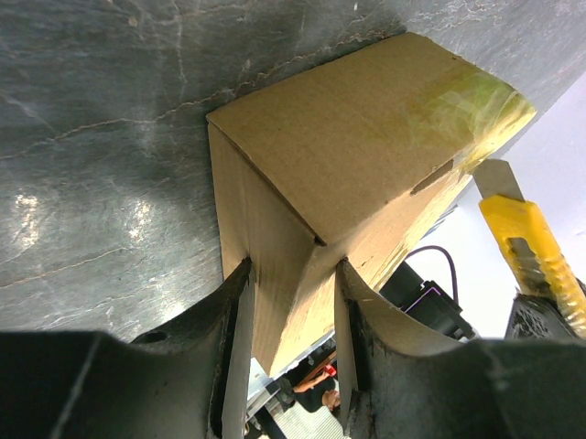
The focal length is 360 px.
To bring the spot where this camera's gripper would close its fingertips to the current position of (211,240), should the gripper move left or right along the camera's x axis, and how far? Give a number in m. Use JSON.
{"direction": "left", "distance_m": 0.035}

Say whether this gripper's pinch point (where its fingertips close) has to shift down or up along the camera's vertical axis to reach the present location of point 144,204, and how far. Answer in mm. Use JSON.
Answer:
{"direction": "up", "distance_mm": 24}

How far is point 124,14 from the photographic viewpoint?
6.7 cm

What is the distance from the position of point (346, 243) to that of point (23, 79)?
0.074 m

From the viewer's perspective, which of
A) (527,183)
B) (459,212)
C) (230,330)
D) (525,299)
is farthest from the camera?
(459,212)

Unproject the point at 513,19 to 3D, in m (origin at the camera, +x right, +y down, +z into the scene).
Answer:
(0.119, -0.111, 0.197)

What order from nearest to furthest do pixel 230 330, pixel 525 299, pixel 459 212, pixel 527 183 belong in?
pixel 230 330 < pixel 525 299 < pixel 527 183 < pixel 459 212

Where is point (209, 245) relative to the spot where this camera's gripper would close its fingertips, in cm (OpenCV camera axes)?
(-3.7, -0.8, 0.8)

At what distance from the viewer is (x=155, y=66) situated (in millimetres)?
79

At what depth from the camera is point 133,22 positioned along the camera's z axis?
69 millimetres

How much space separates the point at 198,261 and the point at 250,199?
72 millimetres

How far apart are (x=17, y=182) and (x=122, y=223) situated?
0.113ft

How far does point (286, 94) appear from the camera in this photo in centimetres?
10.4

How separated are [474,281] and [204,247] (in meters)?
0.764

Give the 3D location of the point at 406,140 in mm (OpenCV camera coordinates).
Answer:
(30, -22, 99)

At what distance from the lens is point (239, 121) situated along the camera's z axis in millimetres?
96

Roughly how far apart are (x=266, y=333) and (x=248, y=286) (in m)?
0.048

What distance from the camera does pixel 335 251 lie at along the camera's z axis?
9.3 centimetres

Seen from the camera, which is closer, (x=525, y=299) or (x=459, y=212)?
(x=525, y=299)

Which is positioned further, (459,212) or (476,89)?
(459,212)

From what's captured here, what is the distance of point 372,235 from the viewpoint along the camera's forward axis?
105mm

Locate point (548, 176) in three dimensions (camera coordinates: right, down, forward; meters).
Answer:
(0.451, -0.080, 0.642)

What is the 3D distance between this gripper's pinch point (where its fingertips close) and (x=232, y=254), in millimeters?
26

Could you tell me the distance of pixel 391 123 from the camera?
0.102 m

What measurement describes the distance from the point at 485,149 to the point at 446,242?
739 millimetres

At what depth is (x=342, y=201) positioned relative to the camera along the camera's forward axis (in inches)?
3.40
